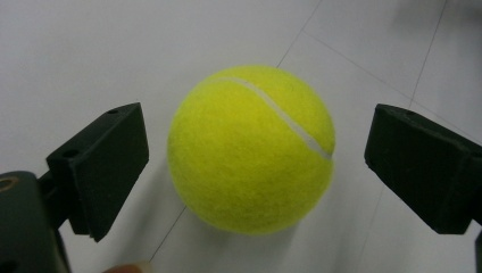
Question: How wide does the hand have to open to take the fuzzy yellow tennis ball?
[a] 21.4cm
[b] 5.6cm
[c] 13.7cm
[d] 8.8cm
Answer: [b]

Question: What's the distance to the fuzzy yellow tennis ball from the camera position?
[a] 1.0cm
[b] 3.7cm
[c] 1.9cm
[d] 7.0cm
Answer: [d]

